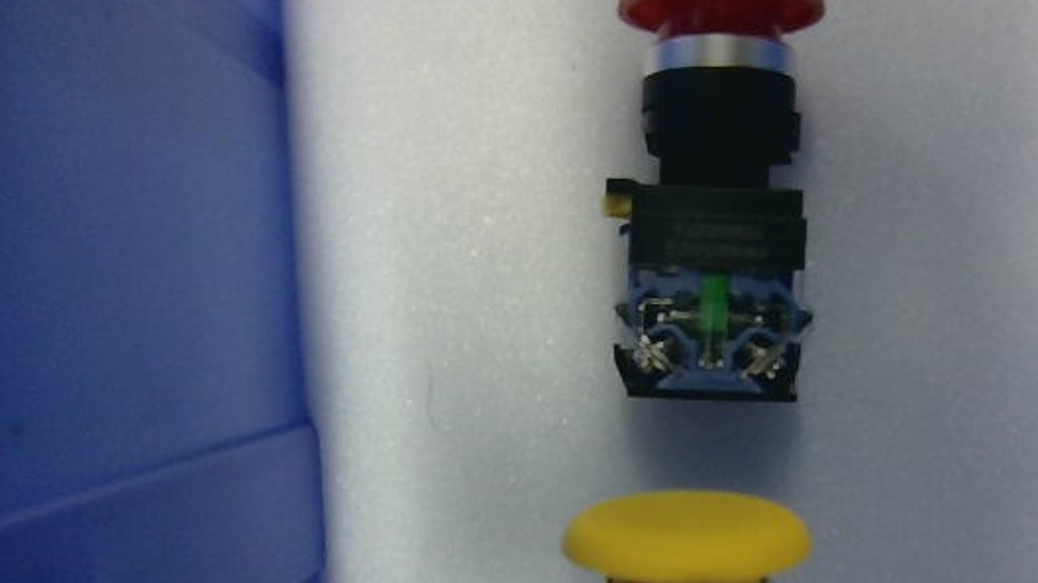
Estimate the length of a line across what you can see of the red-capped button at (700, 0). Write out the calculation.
Actual size ~ 3.7 cm
Edges: (621, 0), (823, 0)
Apparent size = 823 - 621 = 202 px
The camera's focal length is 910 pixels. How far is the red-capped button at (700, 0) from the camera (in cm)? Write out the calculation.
Depth = focal length * actual size / apparent size = 910 * 3.7 / 202 = 16.7 cm
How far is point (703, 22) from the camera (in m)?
0.164
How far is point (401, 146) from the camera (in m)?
0.197
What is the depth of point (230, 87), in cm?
17.0
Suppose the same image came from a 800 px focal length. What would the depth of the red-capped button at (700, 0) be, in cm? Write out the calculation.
Depth = focal length * actual size / apparent size = 800 * 3.7 / 202 = 14.7 cm
